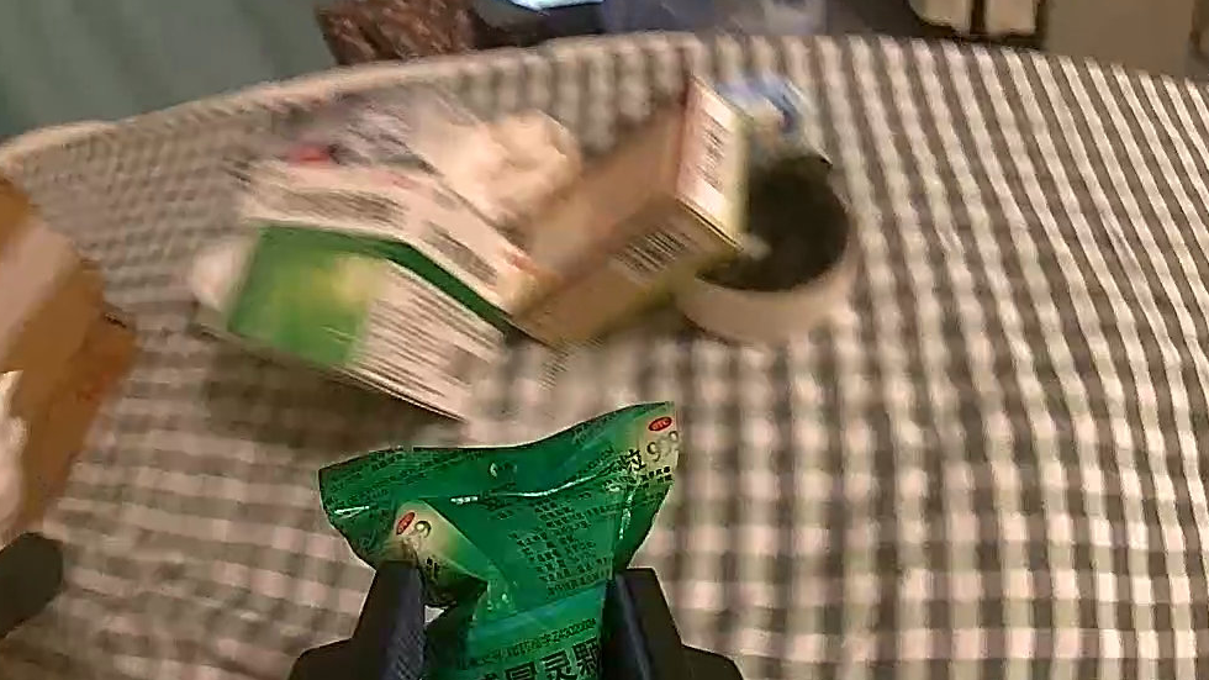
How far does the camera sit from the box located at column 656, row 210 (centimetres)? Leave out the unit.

24.3

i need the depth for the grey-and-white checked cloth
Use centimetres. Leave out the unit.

20.5

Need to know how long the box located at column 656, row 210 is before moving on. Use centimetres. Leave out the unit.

11.6

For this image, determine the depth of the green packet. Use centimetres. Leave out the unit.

10.8

